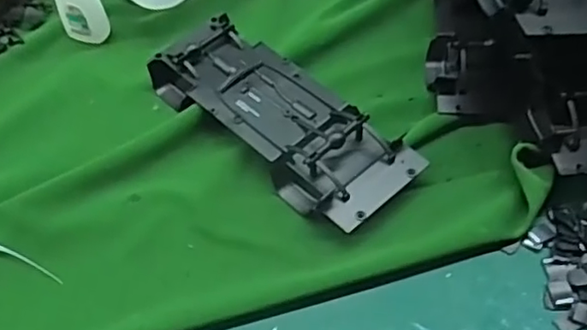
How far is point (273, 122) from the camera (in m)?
0.365
